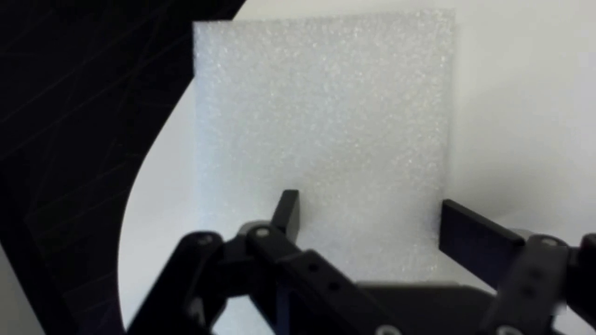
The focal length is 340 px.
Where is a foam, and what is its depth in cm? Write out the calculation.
Location: (323, 90)
Opposite edges: (196, 148), (447, 144)
Apparent size = sqrt((447 - 196)^2 + (148 - 144)^2) = 251 px
Actual size: about 11.8 cm
Depth = focal length * actual size / apparent size = 340 * 11.8 / 251 = 16.0 cm
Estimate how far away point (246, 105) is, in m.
0.162
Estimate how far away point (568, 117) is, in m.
0.136
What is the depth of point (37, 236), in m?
1.211
